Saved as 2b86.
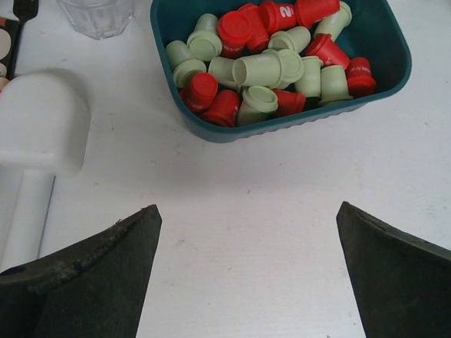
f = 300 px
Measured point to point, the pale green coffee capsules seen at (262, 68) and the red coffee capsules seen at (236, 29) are 6.4 cm apart.
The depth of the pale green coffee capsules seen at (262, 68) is 27.6 cm.
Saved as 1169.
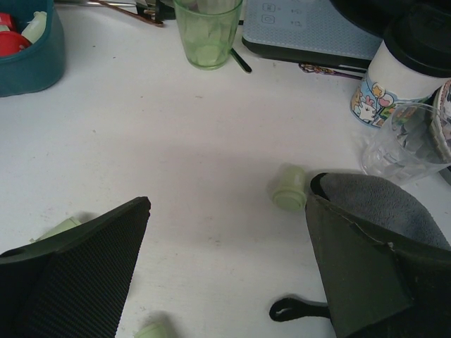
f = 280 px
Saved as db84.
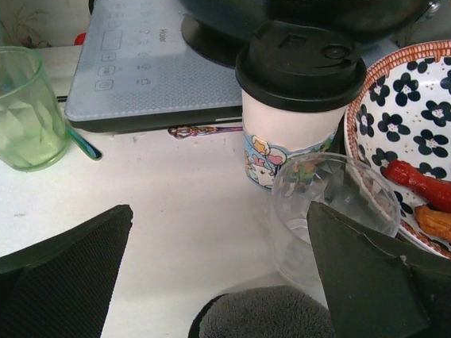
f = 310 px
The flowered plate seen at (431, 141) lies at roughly 27.2 cm from the camera.
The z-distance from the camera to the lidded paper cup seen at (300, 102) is 19.1 cm.
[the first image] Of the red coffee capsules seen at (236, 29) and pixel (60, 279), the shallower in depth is pixel (60, 279).
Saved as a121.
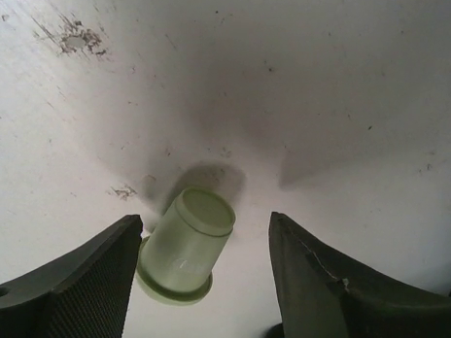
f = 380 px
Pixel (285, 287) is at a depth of 12.0 cm.
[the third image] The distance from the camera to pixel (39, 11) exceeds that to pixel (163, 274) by 22.6 cm.
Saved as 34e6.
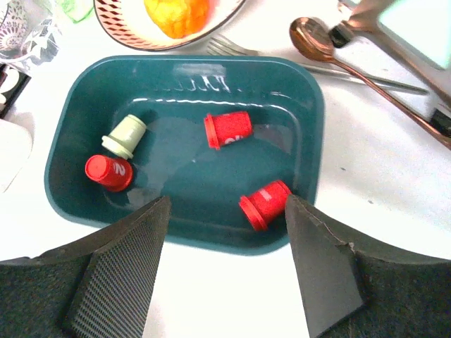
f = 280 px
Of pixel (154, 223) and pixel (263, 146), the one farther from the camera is pixel (263, 146).
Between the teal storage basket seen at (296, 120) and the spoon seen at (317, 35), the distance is 8.9 cm.
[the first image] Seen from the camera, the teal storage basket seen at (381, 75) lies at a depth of 32.8 cm.
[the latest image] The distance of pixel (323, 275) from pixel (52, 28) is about 38.9 cm.
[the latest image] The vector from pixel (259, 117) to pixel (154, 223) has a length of 19.1 cm.
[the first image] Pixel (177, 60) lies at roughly 29.9 cm from the camera.
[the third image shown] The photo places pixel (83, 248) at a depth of 10.0 cm.
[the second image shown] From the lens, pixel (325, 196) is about 26.6 cm away.
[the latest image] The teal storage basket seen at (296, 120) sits 27.4 cm from the camera.
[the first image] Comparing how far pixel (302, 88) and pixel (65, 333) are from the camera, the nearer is pixel (65, 333).
